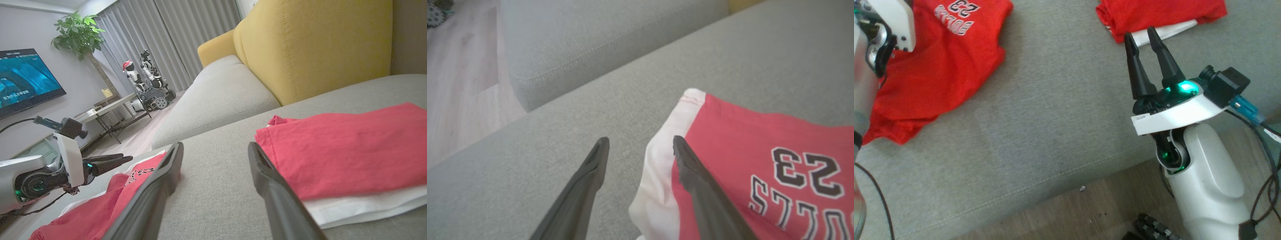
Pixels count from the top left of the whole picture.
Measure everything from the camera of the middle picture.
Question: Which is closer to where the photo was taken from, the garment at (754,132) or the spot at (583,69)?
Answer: The garment at (754,132) is closer.

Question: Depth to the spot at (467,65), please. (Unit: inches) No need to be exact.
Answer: It's roughly 41 inches from the lens.

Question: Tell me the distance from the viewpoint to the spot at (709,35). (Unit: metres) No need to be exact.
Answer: Depth: 0.24 metres.

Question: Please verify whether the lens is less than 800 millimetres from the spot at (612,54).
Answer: Yes.

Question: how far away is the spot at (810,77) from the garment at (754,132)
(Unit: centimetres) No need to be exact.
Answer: They're about 12 centimetres apart.

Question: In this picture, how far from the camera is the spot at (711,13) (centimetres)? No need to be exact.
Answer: Around 40 centimetres.

